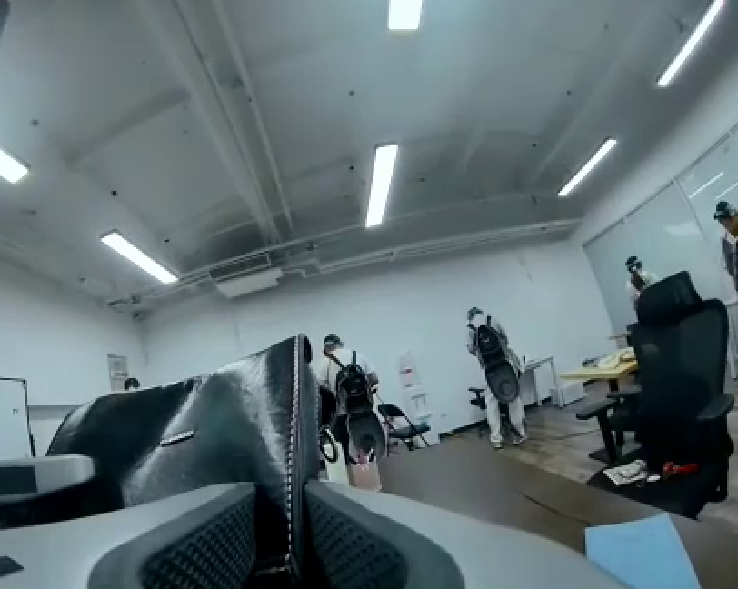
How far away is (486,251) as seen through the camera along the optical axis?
4944 mm

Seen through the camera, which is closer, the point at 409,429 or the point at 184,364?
the point at 409,429

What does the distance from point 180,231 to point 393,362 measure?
3474mm

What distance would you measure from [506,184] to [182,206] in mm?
5225

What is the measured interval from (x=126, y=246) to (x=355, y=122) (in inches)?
108.37

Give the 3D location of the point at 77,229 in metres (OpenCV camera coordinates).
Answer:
(-3.163, -0.933, 2.015)

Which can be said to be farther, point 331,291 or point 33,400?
point 331,291

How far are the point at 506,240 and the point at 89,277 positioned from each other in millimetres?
6540

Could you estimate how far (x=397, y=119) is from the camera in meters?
3.10

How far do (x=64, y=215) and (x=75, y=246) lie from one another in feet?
1.84

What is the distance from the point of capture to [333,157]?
3291mm

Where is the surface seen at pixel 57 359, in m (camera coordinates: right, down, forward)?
(-3.630, 0.615, 1.855)

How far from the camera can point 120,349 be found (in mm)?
3094

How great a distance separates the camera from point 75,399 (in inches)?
76.82

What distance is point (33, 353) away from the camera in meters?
1.53

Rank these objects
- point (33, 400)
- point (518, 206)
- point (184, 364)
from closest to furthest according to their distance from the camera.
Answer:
point (33, 400) < point (184, 364) < point (518, 206)

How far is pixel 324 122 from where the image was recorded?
9.165ft

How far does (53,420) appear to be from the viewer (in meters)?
1.55

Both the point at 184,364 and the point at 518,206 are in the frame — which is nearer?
the point at 184,364

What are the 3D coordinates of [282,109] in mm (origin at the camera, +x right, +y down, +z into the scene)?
(-729, -1849, 2450)

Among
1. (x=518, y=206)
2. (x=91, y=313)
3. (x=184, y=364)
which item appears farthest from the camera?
(x=518, y=206)

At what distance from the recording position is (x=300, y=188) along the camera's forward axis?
353.8 cm

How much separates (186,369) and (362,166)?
4069 millimetres
